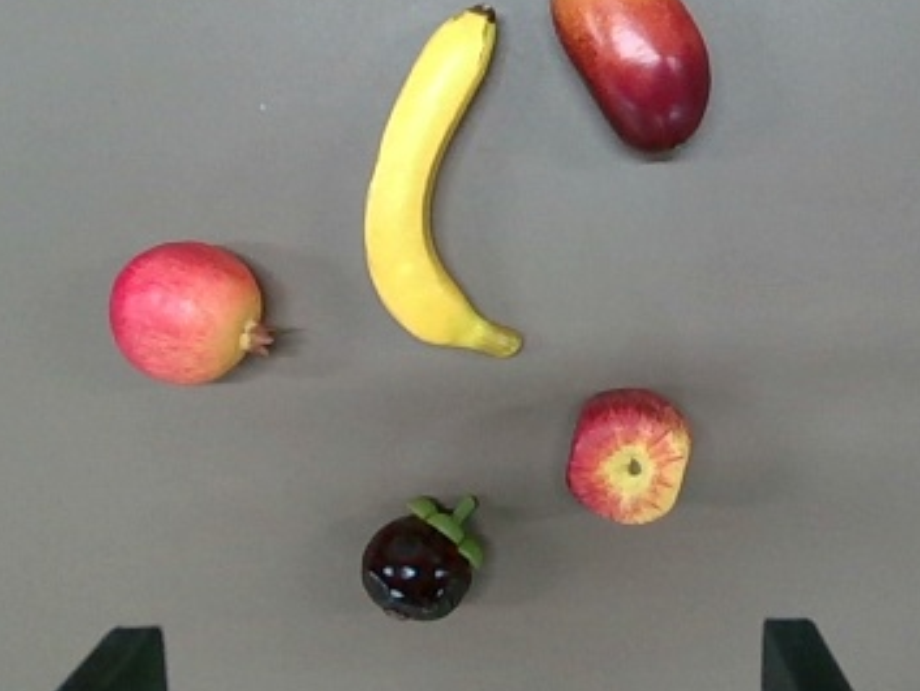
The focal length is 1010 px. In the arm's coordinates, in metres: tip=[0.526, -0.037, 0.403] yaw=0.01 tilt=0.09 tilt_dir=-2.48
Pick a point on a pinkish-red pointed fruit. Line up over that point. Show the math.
Pinkish-red pointed fruit: pixel (191, 311)
Spot straight below the gripper: (567, 272)
Error right in the image ≈ -0.191 m
Error up in the image ≈ -0.010 m
Image right, in the arm's axes = (cos(yaw), sin(yaw)) = (cos(0.01), sin(0.01)) = (1.000, 0.010)
Image up, in the arm's axes = (-sin(yaw), cos(yaw)) = (-0.010, 1.000)
Move = error right × image right + error up × image up = -0.191 × (1.000, 0.010) + (-0.010) × (-0.010, 1.000) = (-0.191, -0.012) m
New position = tip + move = (0.526, -0.037) + (-0.191, -0.012) = (0.335, -0.049) m
Length of the move = √((-0.191)² + (-0.012)²) = 0.191 m
Already lined up (within 0.02 m)? 0.191 ≥ 0.02, so no
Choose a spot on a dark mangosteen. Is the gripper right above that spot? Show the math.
Dark mangosteen: pixel (418, 561)
Spot straight below the gripper: (567, 272)
Error right in the image ≈ -0.081 m
Error up in the image ≈ -0.151 m
Image right, in the arm's axes = (cos(yaw), sin(yaw)) = (cos(0.01), sin(0.01)) = (1.000, 0.010)
Image up, in the arm's axes = (-sin(yaw), cos(yaw)) = (-0.010, 1.000)
Move = error right × image right + error up × image up = -0.081 × (1.000, 0.010) + (-0.151) × (-0.010, 1.000) = (-0.079, -0.152) m
New position = tip + move = (0.526, -0.037) + (-0.079, -0.152) = (0.447, -0.189) m
Length of the move = √((-0.079)² + (-0.152)²) = 0.171 m
Lined up (within 0.02 m)? 0.171 ≥ 0.02, so no
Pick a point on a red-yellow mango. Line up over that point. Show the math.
Red-yellow mango: pixel (632, 35)
Spot straight below the gripper: (567, 272)
Error right in the image ≈ 0.035 m
Error up in the image ≈ 0.125 m
Image right, in the arm's axes = (cos(yaw), sin(yaw)) = (cos(0.01), sin(0.01)) = (1.000, 0.010)
Image up, in the arm's axes = (-sin(yaw), cos(yaw)) = (-0.010, 1.000)
Move = error right × image right + error up × image up = 0.035 × (1.000, 0.010) + 0.125 × (-0.010, 1.000) = (0.034, 0.125) m
New position = tip + move = (0.526, -0.037) + (0.034, 0.125) = (0.560, 0.088) m
Length of the move = √(0.034² + 0.125²) = 0.130 m
Already lined up (within 0.02 m)? 0.130 ≥ 0.02, so no
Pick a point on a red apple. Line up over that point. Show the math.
Red apple: pixel (629, 457)
Spot straight below the gripper: (567, 272)
Error right in the image ≈ 0.033 m
Error up in the image ≈ -0.088 m
Image right, in the arm's axes = (cos(yaw), sin(yaw)) = (cos(0.01), sin(0.01)) = (1.000, 0.010)
Image up, in the arm's axes = (-sin(yaw), cos(yaw)) = (-0.010, 1.000)
Move = error right × image right + error up × image up = 0.033 × (1.000, 0.010) + (-0.088) × (-0.010, 1.000) = (0.034, -0.088) m
New position = tip + move = (0.526, -0.037) + (0.034, -0.088) = (0.560, -0.125) m
Length of the move = √(0.034² + (-0.088)²) = 0.094 m
Already lined up (within 0.02 m)? 0.094 ≥ 0.02, so no
